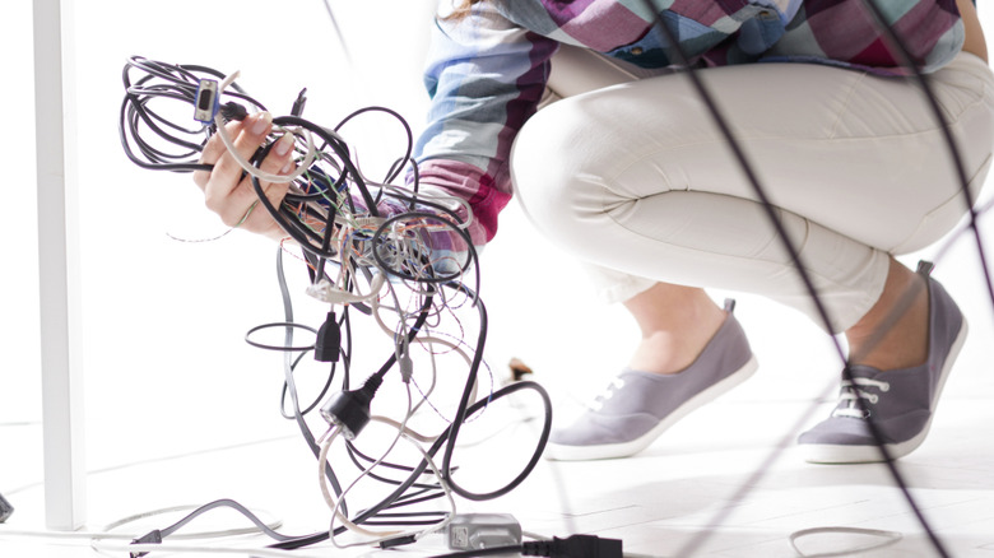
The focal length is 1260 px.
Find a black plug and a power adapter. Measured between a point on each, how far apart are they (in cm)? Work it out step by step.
Black plug: at (352, 408), depth: about 127.6 cm
Power adapter: at (483, 531), depth: about 128.9 cm
Gap in the image plane: about 18.4 cm
Depth gap = 128.9 - 127.6 = 1.3 cm
Distance = sqrt(gap in the image plane^2 + depth gap^2) = sqrt(18.4^2 + 1.3^2) = 18.4 cm
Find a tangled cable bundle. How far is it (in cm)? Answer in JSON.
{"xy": [345, 278], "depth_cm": 134.8}
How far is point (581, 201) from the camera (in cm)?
166.9
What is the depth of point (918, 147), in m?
1.65
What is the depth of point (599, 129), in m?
1.64
